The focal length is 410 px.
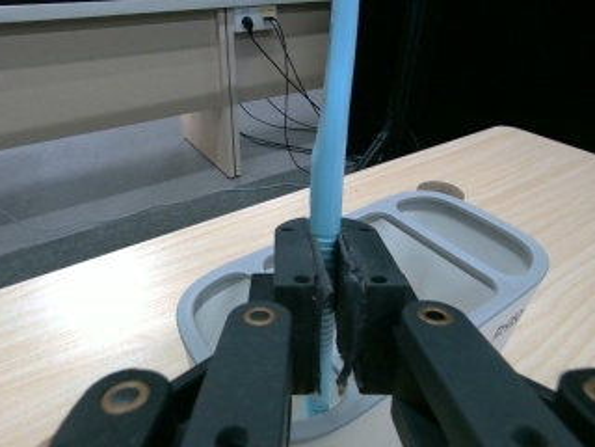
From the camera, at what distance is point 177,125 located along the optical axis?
2.270 metres

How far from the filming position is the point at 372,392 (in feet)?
0.265

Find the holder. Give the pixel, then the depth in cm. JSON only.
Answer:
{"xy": [491, 231], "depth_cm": 19.0}

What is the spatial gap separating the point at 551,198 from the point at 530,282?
1.097ft

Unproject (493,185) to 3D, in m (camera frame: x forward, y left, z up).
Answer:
(0.458, -0.221, 0.043)

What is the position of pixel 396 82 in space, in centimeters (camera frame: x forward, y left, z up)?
(133.9, -32.9, 46.5)

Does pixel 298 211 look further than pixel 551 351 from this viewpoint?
Yes

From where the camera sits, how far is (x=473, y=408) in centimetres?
5.0

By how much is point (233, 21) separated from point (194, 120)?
62.8 cm

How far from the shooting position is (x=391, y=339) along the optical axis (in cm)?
7.8

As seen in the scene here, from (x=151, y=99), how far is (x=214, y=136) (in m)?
0.363

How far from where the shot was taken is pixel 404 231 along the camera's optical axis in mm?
193

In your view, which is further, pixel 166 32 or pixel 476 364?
pixel 166 32

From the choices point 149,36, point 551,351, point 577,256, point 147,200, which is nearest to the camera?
point 551,351

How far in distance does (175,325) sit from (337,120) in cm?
23.1

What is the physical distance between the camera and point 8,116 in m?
1.275

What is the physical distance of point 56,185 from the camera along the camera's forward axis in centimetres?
175.9

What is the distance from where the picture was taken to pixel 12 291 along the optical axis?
0.306 metres
